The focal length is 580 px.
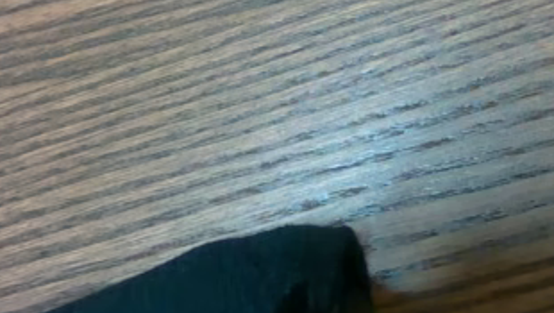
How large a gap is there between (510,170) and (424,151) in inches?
0.60

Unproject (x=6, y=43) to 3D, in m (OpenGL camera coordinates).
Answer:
(-0.059, 0.025, -0.129)

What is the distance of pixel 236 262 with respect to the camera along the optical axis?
108mm

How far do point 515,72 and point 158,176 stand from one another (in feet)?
0.230

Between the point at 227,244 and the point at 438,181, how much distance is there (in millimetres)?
40

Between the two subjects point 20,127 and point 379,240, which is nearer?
point 379,240

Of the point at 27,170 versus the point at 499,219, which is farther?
the point at 27,170

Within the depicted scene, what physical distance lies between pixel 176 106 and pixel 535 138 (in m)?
0.068

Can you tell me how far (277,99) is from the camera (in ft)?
0.367

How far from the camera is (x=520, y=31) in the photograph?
0.103 metres

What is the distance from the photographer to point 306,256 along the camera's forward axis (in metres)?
0.104

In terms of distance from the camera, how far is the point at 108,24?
0.407ft

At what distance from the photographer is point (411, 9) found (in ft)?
0.356

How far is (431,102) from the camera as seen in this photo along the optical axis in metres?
0.105

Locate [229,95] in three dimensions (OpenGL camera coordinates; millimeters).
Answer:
(-9, 12, -115)

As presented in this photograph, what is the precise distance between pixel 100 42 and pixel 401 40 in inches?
2.47

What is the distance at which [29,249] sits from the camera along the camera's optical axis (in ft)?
0.390

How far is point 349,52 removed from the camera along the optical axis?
0.362ft

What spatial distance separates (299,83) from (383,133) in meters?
0.019

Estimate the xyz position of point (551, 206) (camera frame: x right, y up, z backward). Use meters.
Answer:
(0.047, -0.009, -0.097)
